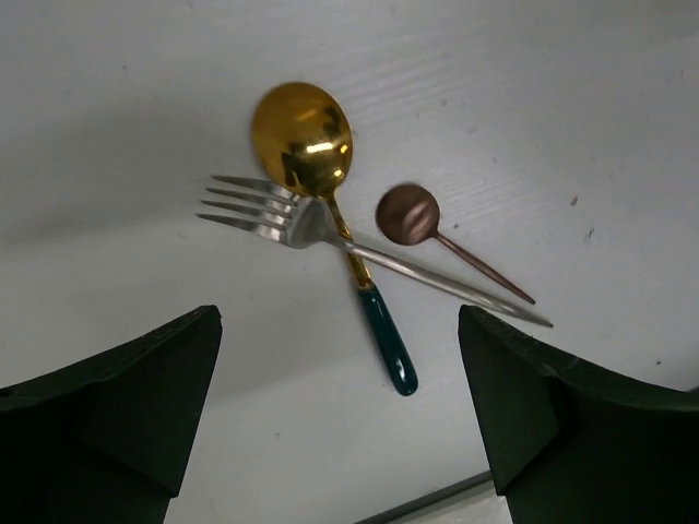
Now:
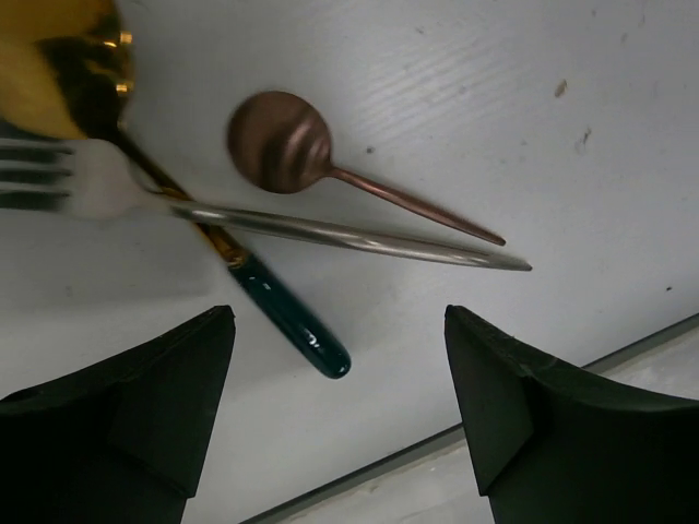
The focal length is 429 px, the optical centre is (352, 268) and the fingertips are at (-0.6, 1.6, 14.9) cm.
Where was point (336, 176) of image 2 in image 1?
[437, 238]
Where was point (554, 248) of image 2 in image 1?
[569, 312]
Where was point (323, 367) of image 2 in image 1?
[400, 386]
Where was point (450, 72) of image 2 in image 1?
[508, 185]
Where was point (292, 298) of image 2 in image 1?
[391, 322]
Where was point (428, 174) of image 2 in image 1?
[490, 245]
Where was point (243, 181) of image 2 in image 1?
[380, 234]
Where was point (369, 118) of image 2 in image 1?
[459, 206]
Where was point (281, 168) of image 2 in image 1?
[404, 228]
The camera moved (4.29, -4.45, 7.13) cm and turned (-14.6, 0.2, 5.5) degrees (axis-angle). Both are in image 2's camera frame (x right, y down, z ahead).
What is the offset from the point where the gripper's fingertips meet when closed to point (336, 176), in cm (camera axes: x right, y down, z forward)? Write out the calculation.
Same point in image 1: (437, 238)
Lens distortion: small
Corrected for the turn = (437, 238) rotated by (14.6, -0.2, -5.5) degrees = (431, 115)
Disparity in x = 431 - 336 = 95 px
Pixels from centre = 431 - 352 = 79 px
Depth = (focal length * move right - pixels from centre * move ahead) / disparity = (429 * 4.29 - 79 * 7.13) / 95 = (1840.41 - 563.27) / 95 = 1277.14 / 95 = 13.4 cm
Right of the camera = (x - centre x) * depth / focal length = (336 - 352) * 13.4 / 429 = -0.5 cm
Down from the camera = (y - centre y) * depth / focal length = (176 - 268) * 13.4 / 429 = -2.9 cm
From the fingertips = (right, down, depth) - fingertips = (-0.5, -2.9, 13.4) - (-0.6, 1.6, 14.9) = (0.1, -4.5, -1.5) cm
Is that point where the fingertips would close? no
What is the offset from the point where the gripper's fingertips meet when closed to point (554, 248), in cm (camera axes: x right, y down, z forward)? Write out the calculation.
Same point in image 1: (569, 312)
Lens distortion: small
Corrected for the turn = (569, 312) rotated by (14.6, -0.2, -5.5) degrees = (568, 181)
Disparity in y = 181 - 248 = -67 px
Pixels from centre = 181 - 268 = -87 px
Depth = (focal length * move down - pixels from centre * move ahead) / disparity = (429 * (-4.45) - (-87) * 7.13) / (-67) = (-1909.05 - (-620.31)) / (-67) = -1288.74 / (-67) = 19.2 cm
Right of the camera = (x - centre x) * depth / focal length = (554 - 352) * 19.2 / 429 = 9.0 cm
Down from the camera = (y - centre y) * depth / focal length = (248 - 268) * 19.2 / 429 = -0.9 cm
From the fingertips = (right, down, depth) - fingertips = (9.0, -0.9, 19.2) - (-0.6, 1.6, 14.9) = (9.6, -2.5, 4.3) cm
Is that point where the fingertips would close? no
